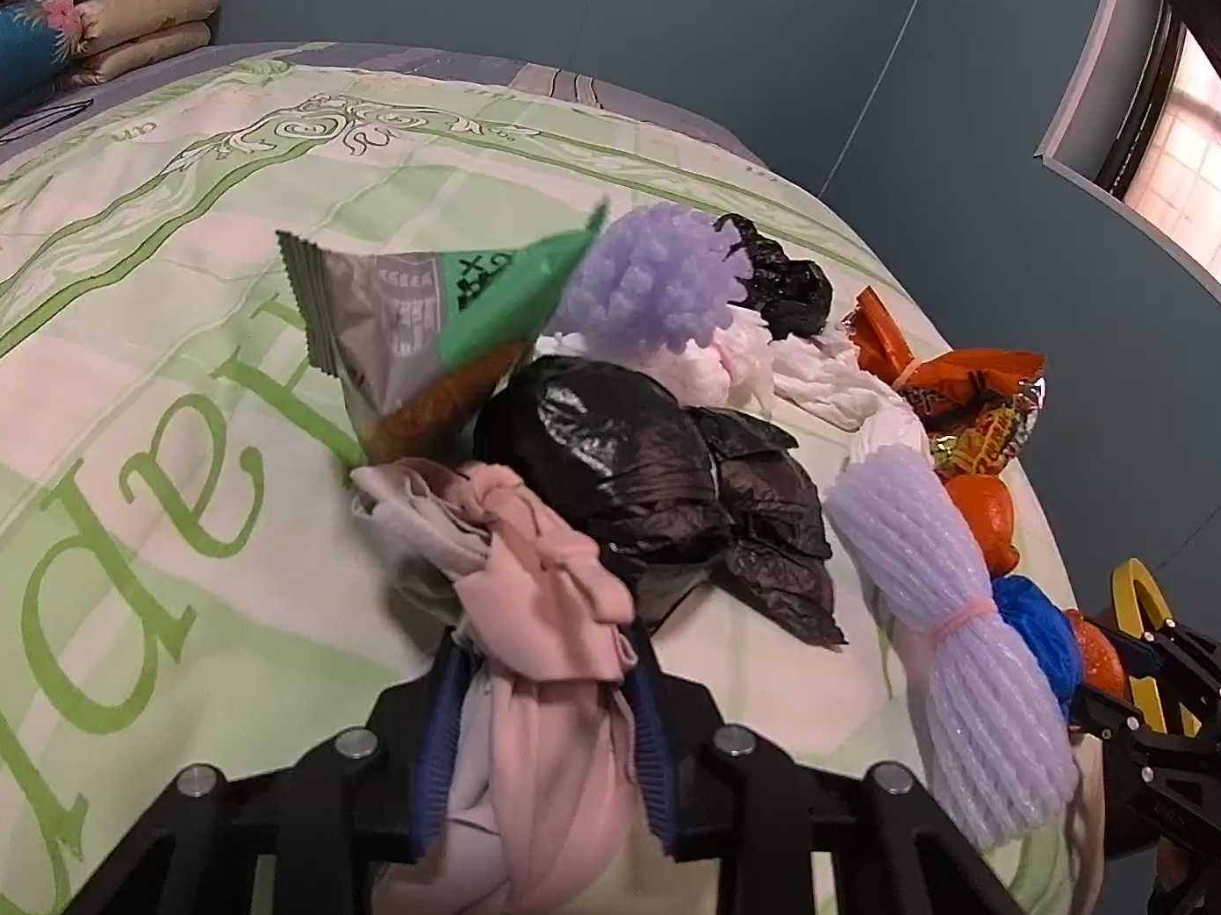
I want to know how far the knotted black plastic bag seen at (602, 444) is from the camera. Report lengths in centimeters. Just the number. 11
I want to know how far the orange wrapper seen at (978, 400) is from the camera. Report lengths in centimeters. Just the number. 21
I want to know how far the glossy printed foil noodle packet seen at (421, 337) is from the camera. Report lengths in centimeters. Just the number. 10
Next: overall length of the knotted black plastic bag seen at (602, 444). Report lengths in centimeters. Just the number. 6
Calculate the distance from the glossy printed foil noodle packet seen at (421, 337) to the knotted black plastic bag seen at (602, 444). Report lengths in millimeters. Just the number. 44
